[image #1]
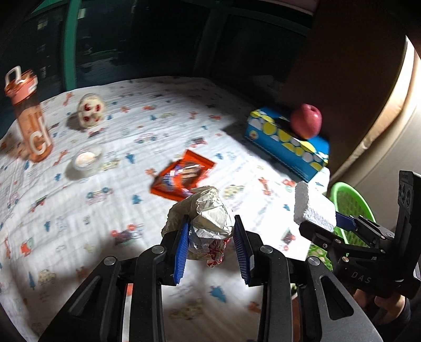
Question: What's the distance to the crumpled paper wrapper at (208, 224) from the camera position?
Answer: About 10.6 cm.

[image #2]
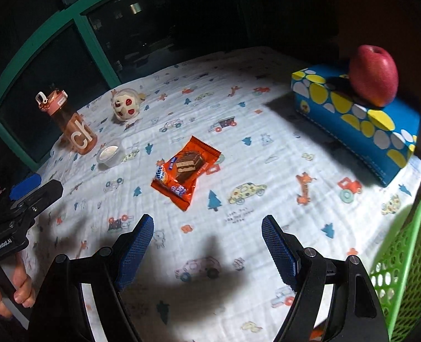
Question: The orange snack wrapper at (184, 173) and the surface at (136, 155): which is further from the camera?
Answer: The surface at (136, 155).

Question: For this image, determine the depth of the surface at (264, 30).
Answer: About 52.4 cm.

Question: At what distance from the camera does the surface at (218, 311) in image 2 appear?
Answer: About 13.6 cm.

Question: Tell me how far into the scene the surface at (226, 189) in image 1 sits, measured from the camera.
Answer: About 30.6 cm.

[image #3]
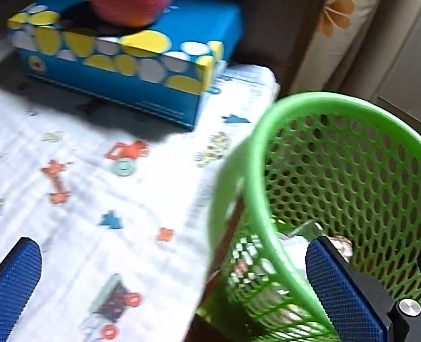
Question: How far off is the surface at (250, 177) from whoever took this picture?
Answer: About 24.2 cm.

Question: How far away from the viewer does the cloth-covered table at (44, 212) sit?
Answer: About 24.8 cm.

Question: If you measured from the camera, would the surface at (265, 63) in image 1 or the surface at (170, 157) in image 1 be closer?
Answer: The surface at (170, 157) in image 1.

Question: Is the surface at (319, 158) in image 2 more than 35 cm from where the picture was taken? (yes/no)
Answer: No.

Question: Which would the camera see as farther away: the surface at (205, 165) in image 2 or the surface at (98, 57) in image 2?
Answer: The surface at (98, 57) in image 2.

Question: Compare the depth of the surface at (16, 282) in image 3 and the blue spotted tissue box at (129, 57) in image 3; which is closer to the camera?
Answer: The surface at (16, 282) in image 3.

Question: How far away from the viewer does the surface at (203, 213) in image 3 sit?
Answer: About 26.9 cm.

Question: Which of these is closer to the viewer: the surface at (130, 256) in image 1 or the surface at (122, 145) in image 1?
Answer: The surface at (130, 256) in image 1.

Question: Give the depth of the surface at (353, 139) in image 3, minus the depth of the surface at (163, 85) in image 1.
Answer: -17.8 cm.

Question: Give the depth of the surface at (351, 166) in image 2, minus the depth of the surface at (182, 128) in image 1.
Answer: -21.1 cm.

